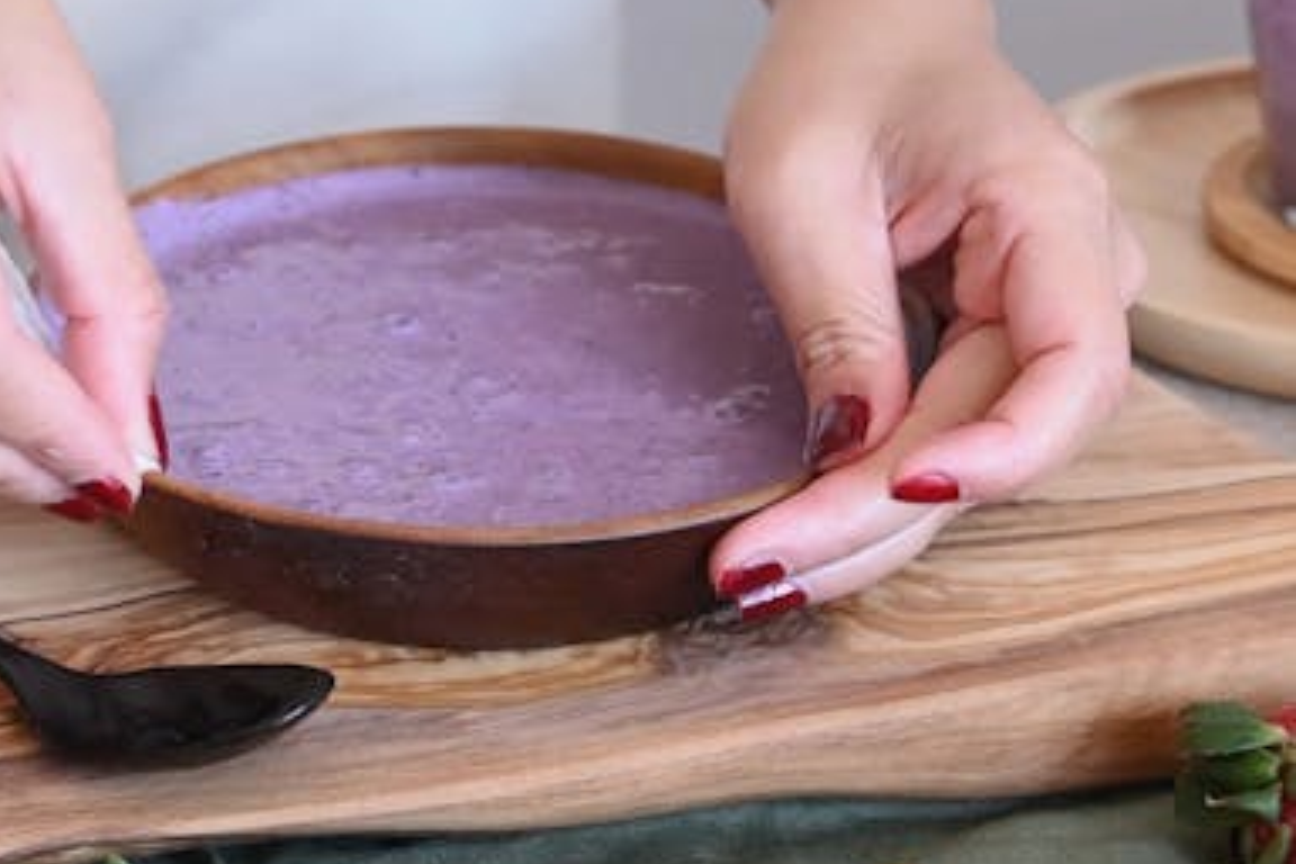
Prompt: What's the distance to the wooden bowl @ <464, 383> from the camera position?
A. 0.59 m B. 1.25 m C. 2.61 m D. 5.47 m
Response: B. 1.25 m

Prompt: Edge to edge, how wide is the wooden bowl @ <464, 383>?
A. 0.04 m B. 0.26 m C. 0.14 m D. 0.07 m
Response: C. 0.14 m

